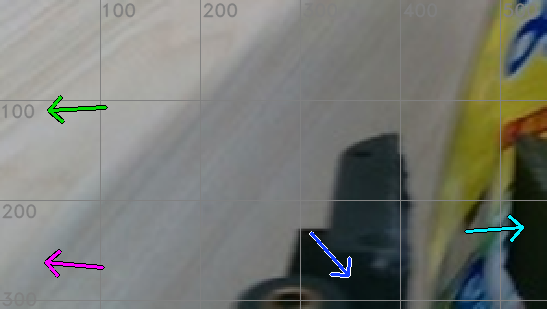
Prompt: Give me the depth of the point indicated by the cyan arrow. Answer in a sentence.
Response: The photo places the point indicated by the cyan arrow at a depth of 9.2cm.

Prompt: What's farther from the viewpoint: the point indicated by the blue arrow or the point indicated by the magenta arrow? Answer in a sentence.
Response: Between the point indicated by the blue arrow and the point indicated by the magenta arrow, the one lying at greater depth is the point indicated by the magenta arrow.

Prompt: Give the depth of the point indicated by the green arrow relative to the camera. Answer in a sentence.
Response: The photo places the point indicated by the green arrow at a depth of 24.1cm.

